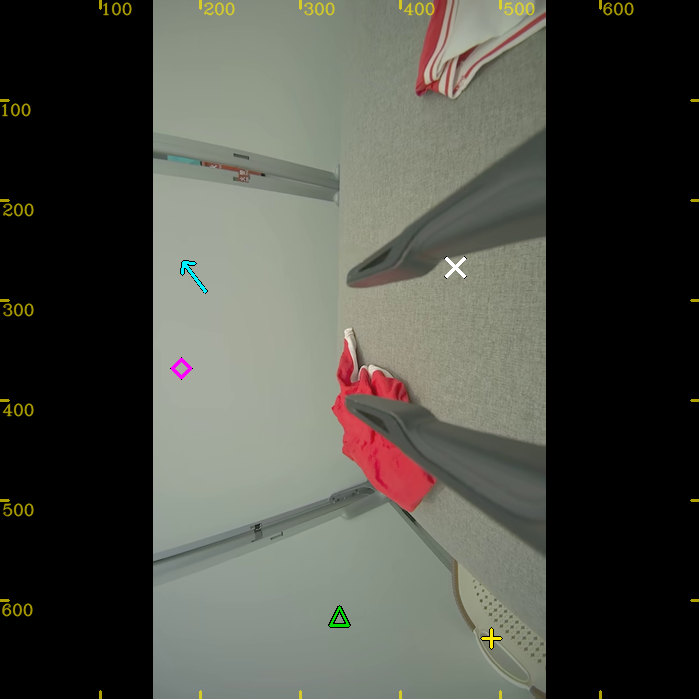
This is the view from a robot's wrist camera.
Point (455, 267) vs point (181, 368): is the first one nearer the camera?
yes
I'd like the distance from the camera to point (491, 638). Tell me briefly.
50.6 cm or so.
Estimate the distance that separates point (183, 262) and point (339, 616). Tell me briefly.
~86.8 cm
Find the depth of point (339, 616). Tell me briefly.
Estimated at 56.0 cm.
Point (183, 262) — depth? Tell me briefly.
61.6 cm from the camera.
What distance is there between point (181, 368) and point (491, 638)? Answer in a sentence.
They're about 90.2 cm apart.
